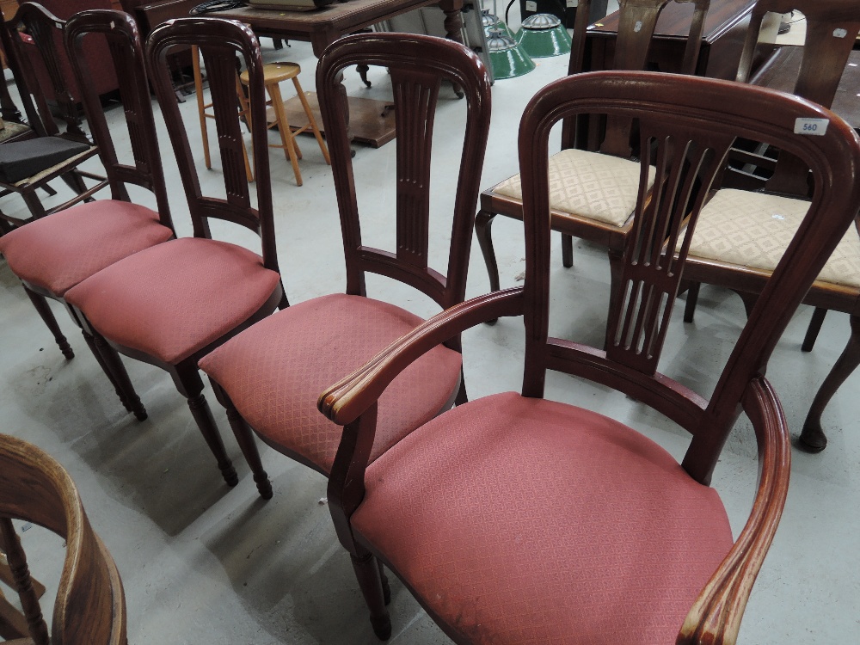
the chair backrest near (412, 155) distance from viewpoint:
129.2 cm
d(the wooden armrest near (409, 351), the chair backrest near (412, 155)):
42.5 cm
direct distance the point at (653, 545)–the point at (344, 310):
72.3 cm
